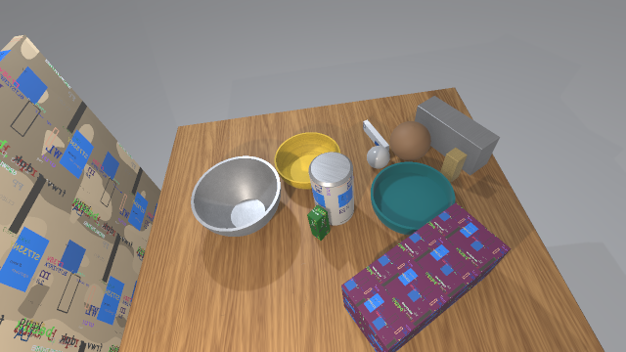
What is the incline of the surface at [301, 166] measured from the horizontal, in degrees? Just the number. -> 0
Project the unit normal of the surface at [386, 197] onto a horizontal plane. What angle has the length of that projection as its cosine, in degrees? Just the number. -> 90
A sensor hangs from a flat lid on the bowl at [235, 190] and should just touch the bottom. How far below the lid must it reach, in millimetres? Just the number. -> 74
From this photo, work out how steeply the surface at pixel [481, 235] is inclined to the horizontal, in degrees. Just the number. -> 0
